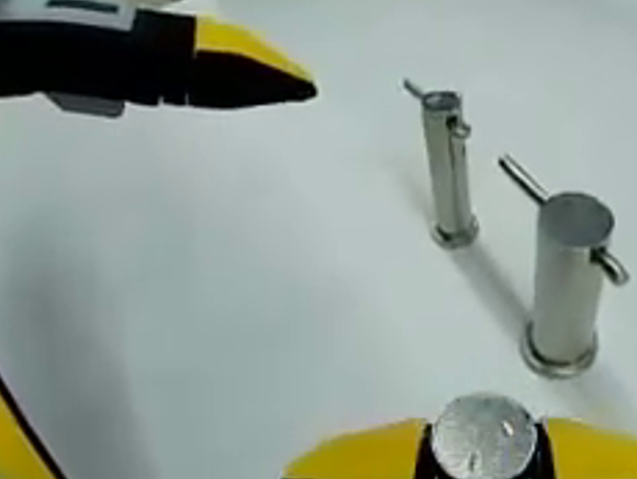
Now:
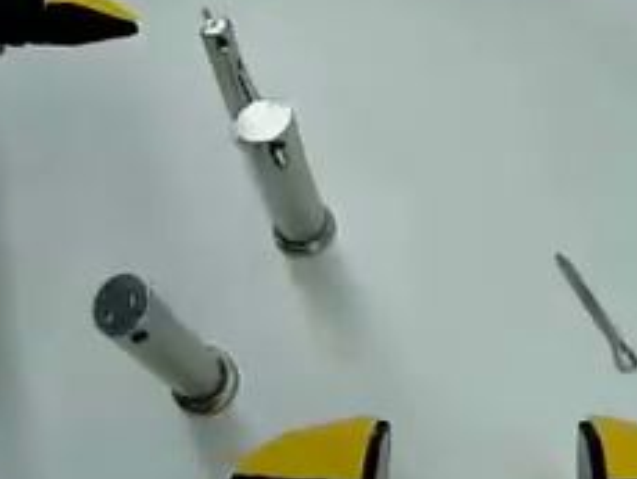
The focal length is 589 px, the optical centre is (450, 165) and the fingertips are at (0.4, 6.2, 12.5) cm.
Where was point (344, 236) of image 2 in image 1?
[609, 352]
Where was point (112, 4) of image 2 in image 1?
[281, 57]
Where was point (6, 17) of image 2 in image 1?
[134, 67]
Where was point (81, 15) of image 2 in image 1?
[242, 69]
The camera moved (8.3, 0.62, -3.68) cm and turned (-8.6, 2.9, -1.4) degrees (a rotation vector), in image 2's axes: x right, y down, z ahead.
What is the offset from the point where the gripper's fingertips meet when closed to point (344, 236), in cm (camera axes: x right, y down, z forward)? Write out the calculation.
Match in image 1: (609, 352)
Lens distortion: significant, but it mostly cancels in the depth
With the camera's turn undone = (609, 352) rotated by (8.6, -2.9, 1.4) degrees = (569, 260)
Shift in x = 569 − 344 = 225 px
Pixels from centre = 569 − 450 = 119 px
Depth = (focal length × move right − pixels from centre × move ahead) ÷ shift = (589 × 8.3 − 119 × (-3.68)) ÷ 225 = (4888.7 − (-437.92)) ÷ 225 = 5326.62 ÷ 225 = 23.7 cm
Right of the camera = (x − centre x) × depth ÷ focal length = (344 − 450) × 23.7 ÷ 589 = -4.3 cm
Down from the camera = (y − centre y) × depth ÷ focal length = (236 − 165) × 23.7 ÷ 589 = 2.9 cm
Offset = (right, down, depth) − fingertips = (-4.3, 2.9, 23.7) − (0.4, 6.2, 12.5) = (-4.7, -3.3, 11.2) cm
Between the fingers? no
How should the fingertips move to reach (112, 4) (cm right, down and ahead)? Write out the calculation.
Match in image 1: (281, 57)
Lens distortion: too large to triangulate
Depth by eye ≈ 22.5 cm
Right of the camera ≈ -15.1 cm
Down from the camera ≈ -7.2 cm
Offset = (right, down, depth) − fingertips = (-15.1, -7.2, 22.5) − (0.4, 6.2, 12.5) = (-15.5, -13.4, 10.0) cm
Between the fingers? no
